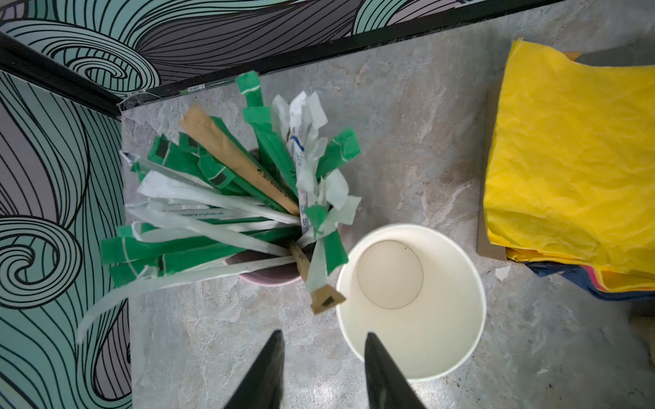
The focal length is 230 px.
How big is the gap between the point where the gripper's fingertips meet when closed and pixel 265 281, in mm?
98

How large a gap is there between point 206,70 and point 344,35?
0.764ft

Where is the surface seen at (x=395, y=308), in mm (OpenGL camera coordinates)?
(68, -88, -216)

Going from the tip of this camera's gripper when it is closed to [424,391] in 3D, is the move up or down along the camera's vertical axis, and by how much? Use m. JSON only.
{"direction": "down", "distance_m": 0.166}

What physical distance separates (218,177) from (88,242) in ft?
1.28

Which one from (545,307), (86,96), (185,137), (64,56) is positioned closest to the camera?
(185,137)

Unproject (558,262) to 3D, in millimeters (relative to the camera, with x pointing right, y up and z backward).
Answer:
(227, -48, -220)

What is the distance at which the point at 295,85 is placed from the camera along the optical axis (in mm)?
347

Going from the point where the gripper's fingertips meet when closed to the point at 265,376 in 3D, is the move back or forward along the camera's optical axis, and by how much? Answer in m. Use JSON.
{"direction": "back", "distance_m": 0.028}

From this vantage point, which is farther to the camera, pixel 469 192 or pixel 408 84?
pixel 408 84

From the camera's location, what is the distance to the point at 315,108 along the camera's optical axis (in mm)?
111

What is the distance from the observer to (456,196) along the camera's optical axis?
295 mm

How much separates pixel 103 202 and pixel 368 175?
45.1cm

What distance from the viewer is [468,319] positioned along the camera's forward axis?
13.7 centimetres

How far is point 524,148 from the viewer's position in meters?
0.24

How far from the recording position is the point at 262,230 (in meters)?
0.20

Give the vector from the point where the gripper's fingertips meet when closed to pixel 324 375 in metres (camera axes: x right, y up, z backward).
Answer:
(0.002, -0.163, -0.218)

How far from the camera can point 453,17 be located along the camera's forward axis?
324 millimetres

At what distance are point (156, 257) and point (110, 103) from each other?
1.431 feet

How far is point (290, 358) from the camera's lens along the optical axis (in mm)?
323

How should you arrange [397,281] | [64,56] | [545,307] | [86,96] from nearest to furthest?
[397,281] < [545,307] < [64,56] < [86,96]

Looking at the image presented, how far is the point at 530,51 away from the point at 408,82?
0.412ft

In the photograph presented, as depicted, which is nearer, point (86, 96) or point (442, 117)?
point (442, 117)

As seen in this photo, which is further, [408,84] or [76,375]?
[76,375]

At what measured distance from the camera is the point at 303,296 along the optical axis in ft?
1.06

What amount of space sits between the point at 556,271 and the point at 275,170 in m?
0.27

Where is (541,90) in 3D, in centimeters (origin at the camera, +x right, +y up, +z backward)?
(22.7, 11.5, -23.7)
